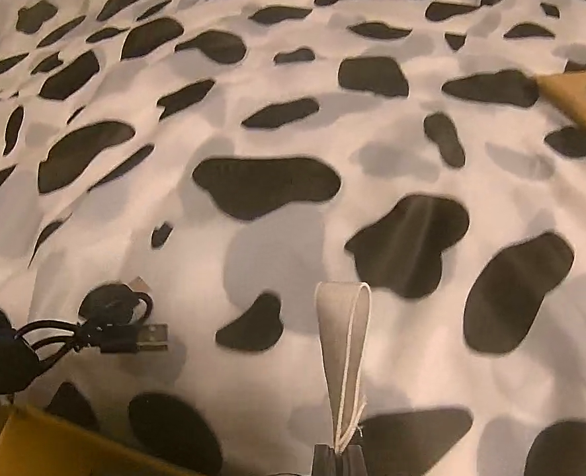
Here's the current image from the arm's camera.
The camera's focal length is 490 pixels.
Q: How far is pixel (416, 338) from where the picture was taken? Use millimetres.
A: Its depth is about 246 mm.
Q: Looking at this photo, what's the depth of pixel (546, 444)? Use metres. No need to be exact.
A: Pixel (546, 444) sits about 0.21 m away.
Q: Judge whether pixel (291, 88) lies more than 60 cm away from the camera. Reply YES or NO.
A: NO
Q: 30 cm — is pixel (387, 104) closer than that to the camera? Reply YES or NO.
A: NO
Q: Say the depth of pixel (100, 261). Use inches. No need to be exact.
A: It's 13 in away.
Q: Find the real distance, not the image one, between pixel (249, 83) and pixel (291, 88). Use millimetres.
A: Just about 39 mm.
